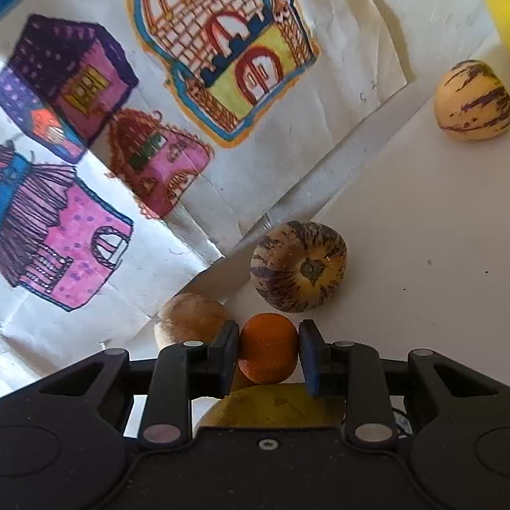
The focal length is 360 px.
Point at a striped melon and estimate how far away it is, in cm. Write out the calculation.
Position in the image: (298, 266)
Endpoints: (250, 267), (346, 267)
Span in pixels = 346 - 250 = 96 px
Physical span ~ 4.9 cm
Depth = focal length * physical span / span in pixels = 360 * 4.9 / 96 = 18.4 cm
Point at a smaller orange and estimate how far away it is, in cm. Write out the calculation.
Position in the image: (268, 347)
Endpoints: (268, 312), (268, 384)
Span in pixels = 384 - 312 = 72 px
Physical span ~ 2.7 cm
Depth = focal length * physical span / span in pixels = 360 * 2.7 / 72 = 13.5 cm
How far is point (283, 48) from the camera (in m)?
0.171
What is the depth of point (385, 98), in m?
0.222
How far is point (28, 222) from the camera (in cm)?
15.3
